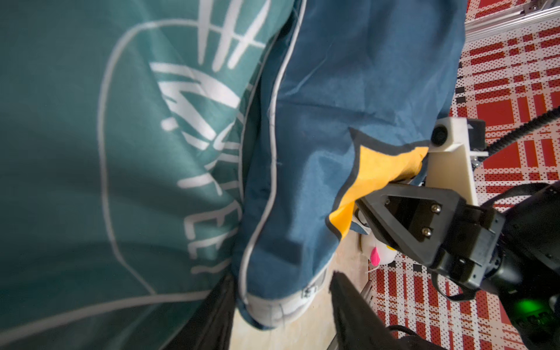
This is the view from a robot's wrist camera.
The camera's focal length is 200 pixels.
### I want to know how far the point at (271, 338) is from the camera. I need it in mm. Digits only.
171

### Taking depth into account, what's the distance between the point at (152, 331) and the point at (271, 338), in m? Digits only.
0.125

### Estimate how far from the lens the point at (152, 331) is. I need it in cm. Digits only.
8.1

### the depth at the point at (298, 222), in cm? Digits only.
9.5

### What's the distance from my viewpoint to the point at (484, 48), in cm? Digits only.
56.5

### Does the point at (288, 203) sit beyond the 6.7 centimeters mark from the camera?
Yes.

